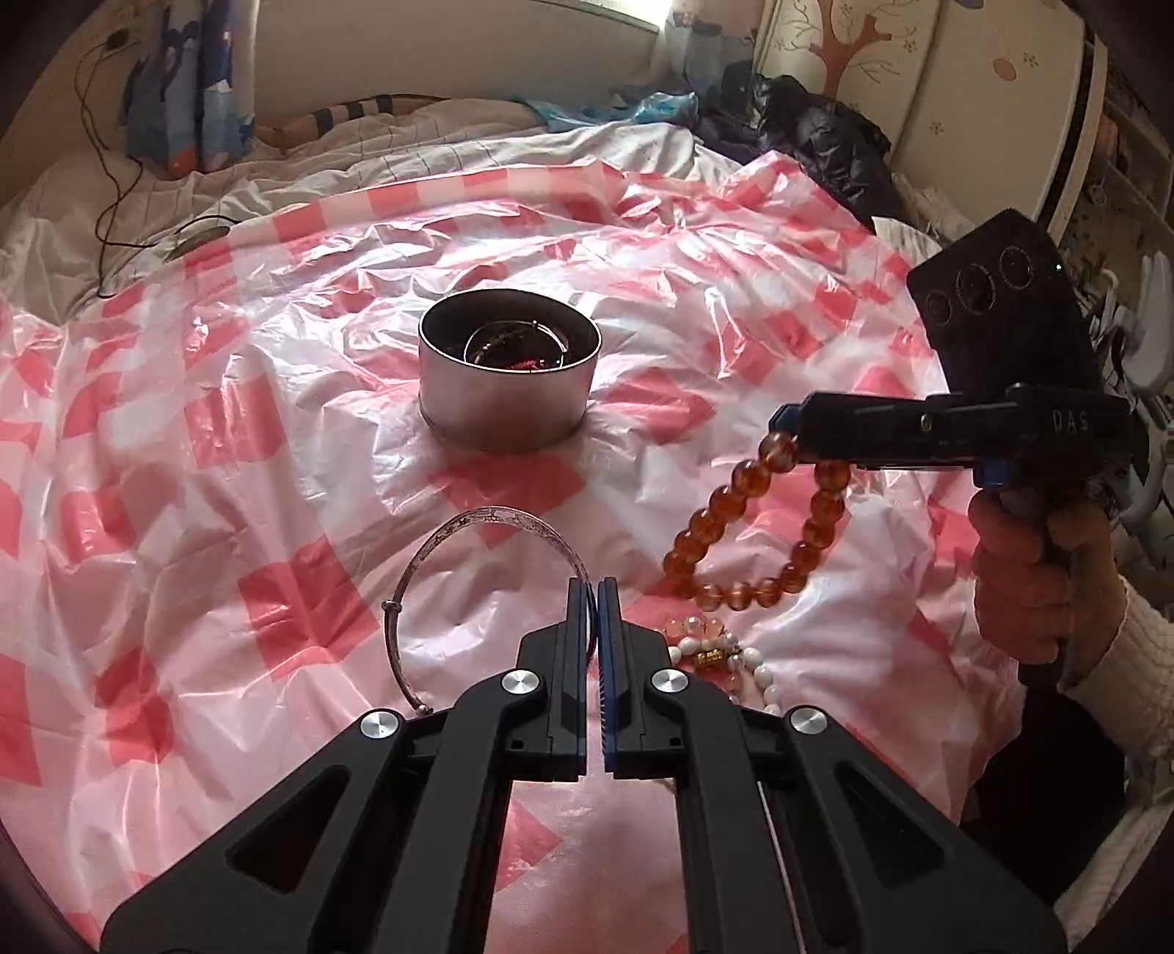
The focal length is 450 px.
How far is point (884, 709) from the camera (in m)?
0.147
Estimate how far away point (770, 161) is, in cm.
68.3
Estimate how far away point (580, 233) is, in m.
0.470
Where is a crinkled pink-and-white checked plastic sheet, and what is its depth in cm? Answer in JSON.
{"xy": [219, 454], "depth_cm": 16.8}
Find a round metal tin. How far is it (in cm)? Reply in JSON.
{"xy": [508, 378], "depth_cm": 19.8}
